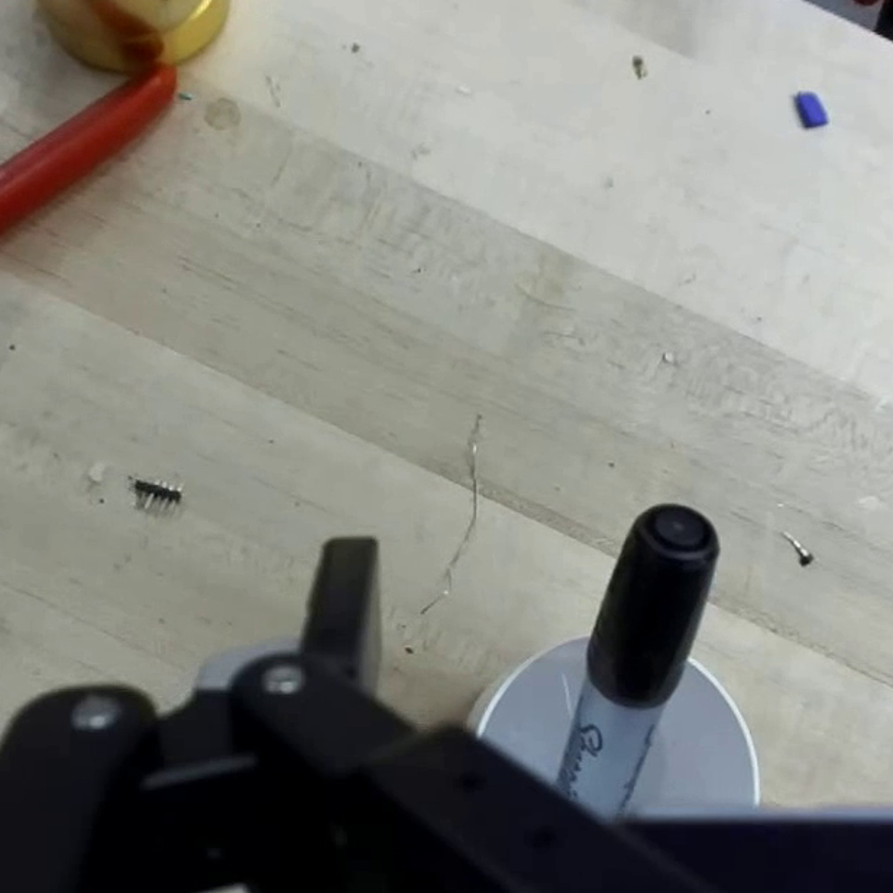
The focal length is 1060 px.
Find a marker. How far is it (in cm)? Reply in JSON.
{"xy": [653, 605], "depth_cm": 22.7}
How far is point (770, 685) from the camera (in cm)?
35.1
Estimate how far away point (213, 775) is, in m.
0.110
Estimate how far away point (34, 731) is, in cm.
10.3
